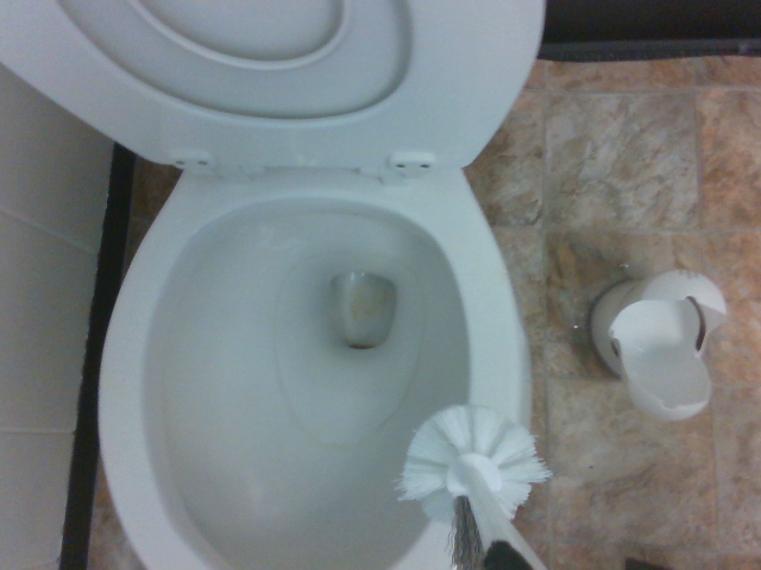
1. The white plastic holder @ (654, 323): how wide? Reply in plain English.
Probably around 13 centimetres.
